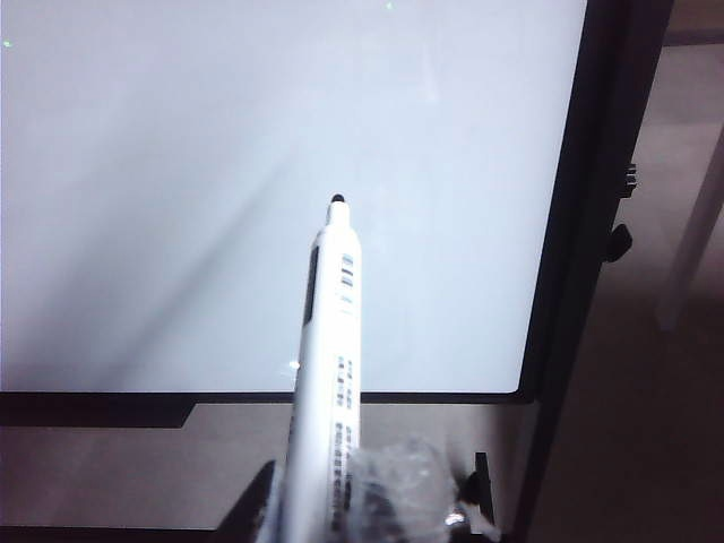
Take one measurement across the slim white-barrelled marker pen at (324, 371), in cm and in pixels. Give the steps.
Physical span ≈ 1.4 cm
Opposite edges: (298, 367), (360, 377)
Span in the image = √((360 - 298)² + (377 - 367)²) = 63 px
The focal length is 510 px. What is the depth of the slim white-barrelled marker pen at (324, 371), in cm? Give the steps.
Depth = focal length · physical span / span in the image = 510 · 1.4 / 63 = 11.3 cm
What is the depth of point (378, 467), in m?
0.09
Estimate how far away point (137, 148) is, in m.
0.33
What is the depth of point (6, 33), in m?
0.29
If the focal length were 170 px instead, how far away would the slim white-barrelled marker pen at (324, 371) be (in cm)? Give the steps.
Depth = focal length · physical span / span in the image = 170 · 1.4 / 63 = 3.8 cm
